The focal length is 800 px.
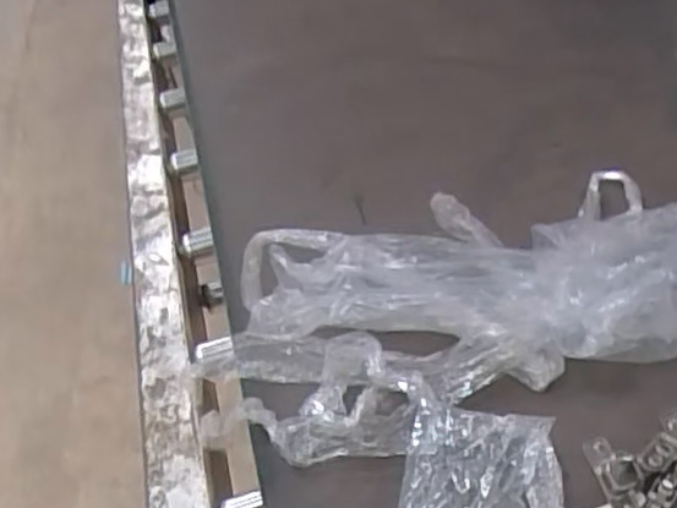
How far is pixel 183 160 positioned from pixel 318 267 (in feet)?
1.61

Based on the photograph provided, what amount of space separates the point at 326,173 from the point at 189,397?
519mm

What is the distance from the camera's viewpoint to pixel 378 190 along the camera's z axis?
1151 mm

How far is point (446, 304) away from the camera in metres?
0.66

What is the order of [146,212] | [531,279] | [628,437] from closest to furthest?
[628,437], [531,279], [146,212]

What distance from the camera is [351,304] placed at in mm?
668

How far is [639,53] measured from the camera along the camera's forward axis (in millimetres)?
1187

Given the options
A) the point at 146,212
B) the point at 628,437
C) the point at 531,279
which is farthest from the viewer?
the point at 146,212

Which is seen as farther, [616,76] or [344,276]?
[616,76]

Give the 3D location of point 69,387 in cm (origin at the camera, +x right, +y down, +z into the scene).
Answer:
(-74.9, 38.5, 233.4)

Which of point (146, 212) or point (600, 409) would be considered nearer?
point (600, 409)

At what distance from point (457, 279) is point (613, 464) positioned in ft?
0.73

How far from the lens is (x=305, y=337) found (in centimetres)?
70.1

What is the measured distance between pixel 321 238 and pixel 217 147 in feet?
1.85

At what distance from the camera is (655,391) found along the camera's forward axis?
2.036 ft

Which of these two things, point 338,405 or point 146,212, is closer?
point 338,405

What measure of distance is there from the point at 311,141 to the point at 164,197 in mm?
251

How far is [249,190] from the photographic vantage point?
1241 millimetres

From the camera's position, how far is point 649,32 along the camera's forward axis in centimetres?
123.9

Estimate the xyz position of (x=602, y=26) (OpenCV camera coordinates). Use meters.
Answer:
(0.427, -0.362, 1.299)

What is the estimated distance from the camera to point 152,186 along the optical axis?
1.09 m

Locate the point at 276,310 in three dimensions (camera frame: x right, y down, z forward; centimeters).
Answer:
(-5.5, 5.4, 74.5)

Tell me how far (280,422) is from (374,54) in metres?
0.91
